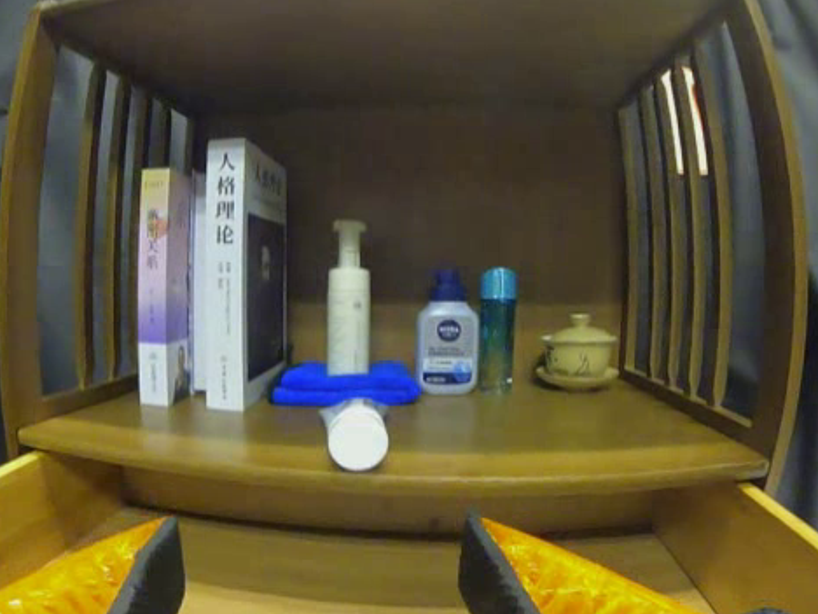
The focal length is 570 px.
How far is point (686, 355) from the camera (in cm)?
44.8
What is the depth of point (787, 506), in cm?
79.1
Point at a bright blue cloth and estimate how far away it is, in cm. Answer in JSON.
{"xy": [305, 387], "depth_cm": 51.2}
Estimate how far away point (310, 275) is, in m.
0.68
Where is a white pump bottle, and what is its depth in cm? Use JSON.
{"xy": [352, 282], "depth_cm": 56.8}
